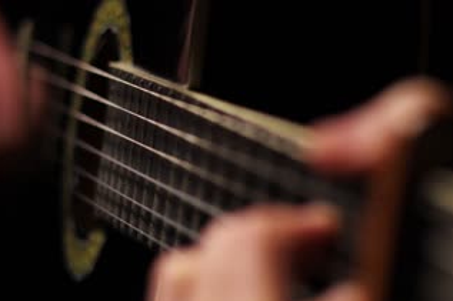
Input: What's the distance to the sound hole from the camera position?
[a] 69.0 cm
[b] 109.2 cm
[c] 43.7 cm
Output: a
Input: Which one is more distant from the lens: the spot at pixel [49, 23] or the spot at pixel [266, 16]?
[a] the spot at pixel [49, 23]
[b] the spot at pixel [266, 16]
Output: a
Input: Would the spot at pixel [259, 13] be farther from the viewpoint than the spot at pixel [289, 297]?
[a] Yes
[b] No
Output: a
